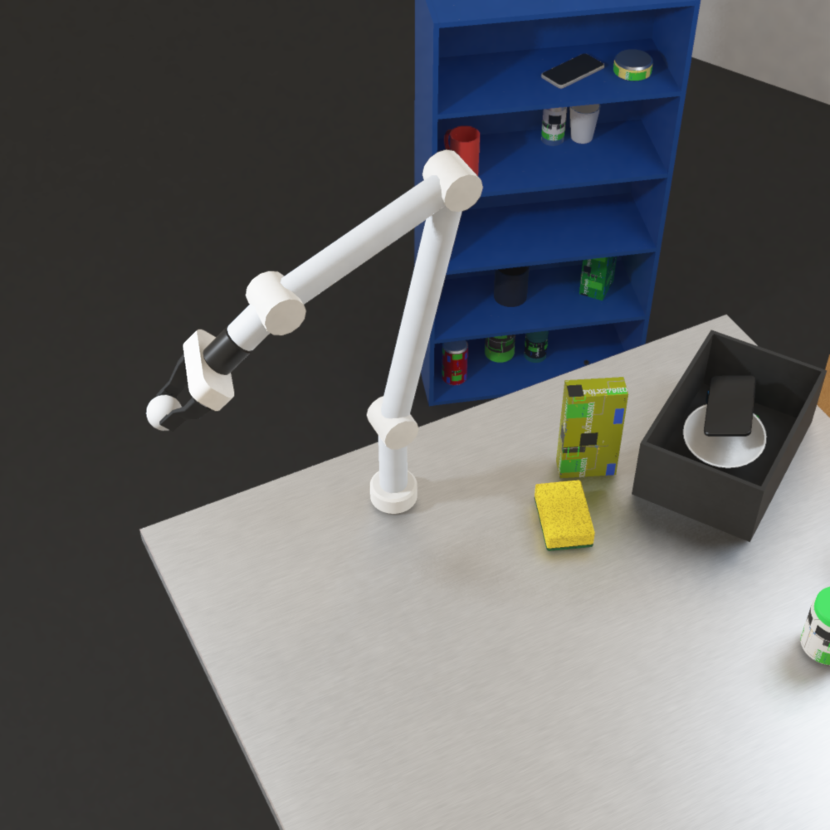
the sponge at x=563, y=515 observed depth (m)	2.2
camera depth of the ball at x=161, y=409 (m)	1.8
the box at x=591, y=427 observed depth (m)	2.2
